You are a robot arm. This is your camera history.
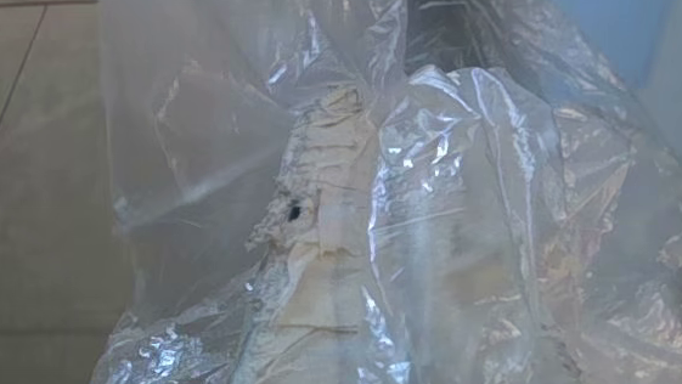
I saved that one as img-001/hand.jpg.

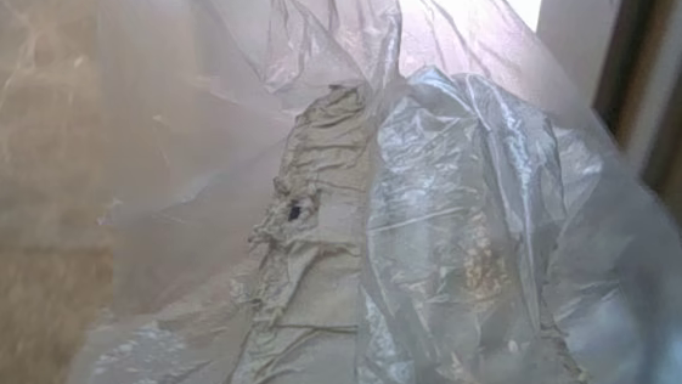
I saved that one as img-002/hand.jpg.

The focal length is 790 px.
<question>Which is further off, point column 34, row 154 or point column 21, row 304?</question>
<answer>Of the two, point column 34, row 154 and point column 21, row 304, the farther is point column 34, row 154.</answer>
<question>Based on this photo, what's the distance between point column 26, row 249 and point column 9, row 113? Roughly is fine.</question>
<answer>distance from point column 26, row 249 to point column 9, row 113 is roughly 26 centimetres</answer>
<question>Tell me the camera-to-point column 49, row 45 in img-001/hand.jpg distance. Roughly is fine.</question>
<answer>Looking through the camera, point column 49, row 45 in img-001/hand.jpg is about 121 centimetres away.</answer>
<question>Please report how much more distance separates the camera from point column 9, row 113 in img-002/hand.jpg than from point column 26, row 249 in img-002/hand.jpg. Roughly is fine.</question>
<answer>Point column 9, row 113 in img-002/hand.jpg is more remote from the camera than point column 26, row 249 in img-002/hand.jpg by 16 centimetres.</answer>
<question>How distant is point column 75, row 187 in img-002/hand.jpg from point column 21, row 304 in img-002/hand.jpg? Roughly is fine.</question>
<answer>distance from point column 21, row 304 in img-002/hand.jpg to point column 75, row 187 in img-002/hand.jpg is roughly 18 centimetres</answer>
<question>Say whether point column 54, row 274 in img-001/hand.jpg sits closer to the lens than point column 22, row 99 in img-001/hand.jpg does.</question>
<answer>yes</answer>
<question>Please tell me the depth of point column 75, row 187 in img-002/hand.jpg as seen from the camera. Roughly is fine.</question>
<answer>Seen from the camera, point column 75, row 187 in img-002/hand.jpg lies at a depth of 102 centimetres.</answer>
